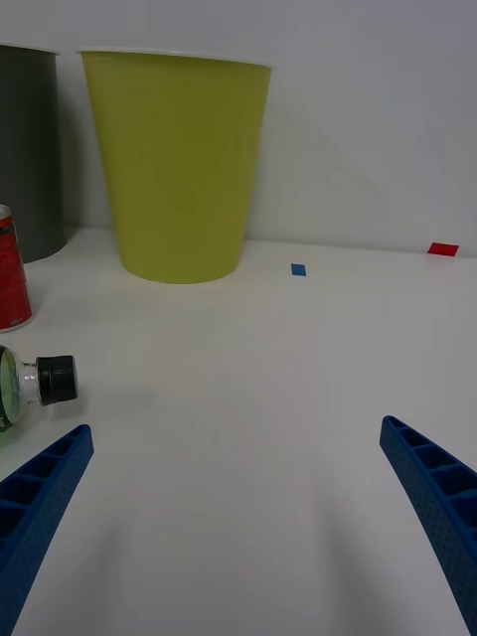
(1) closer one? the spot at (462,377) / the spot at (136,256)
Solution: spot at (462,377)
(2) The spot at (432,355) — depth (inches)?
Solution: 14.8
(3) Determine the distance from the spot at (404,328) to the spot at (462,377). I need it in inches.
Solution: 3.2
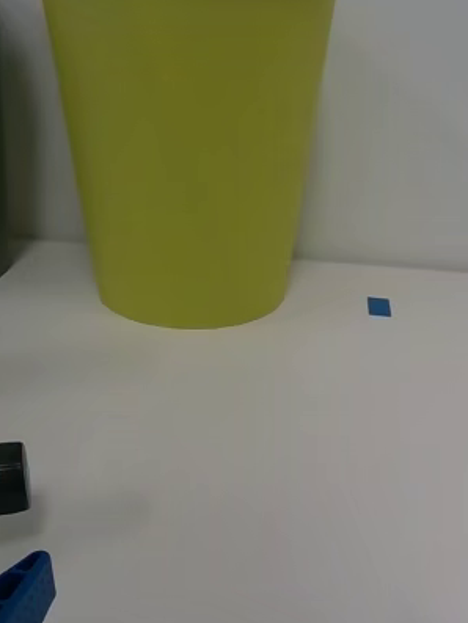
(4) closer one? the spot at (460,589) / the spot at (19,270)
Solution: spot at (460,589)
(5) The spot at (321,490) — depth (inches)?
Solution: 12.1
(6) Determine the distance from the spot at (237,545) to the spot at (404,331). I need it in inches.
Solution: 10.4
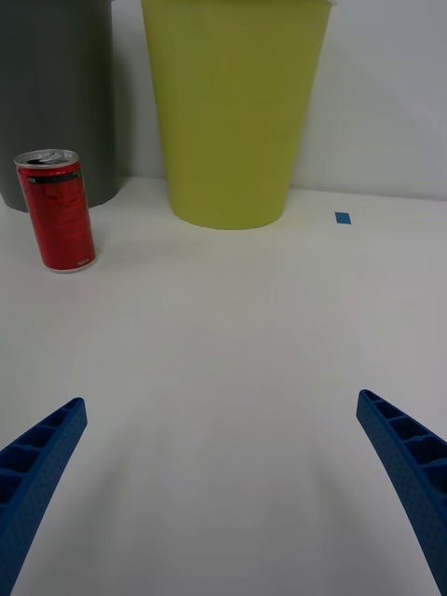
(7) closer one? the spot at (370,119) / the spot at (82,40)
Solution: spot at (82,40)
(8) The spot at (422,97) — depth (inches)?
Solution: 19.5
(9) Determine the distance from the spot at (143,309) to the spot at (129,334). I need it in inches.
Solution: 1.3
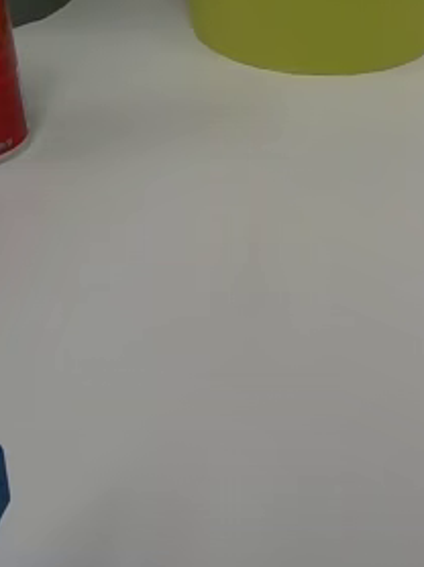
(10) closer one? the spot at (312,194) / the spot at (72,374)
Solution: spot at (72,374)
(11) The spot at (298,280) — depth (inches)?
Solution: 12.0
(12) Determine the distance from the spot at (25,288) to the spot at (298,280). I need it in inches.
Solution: 4.0
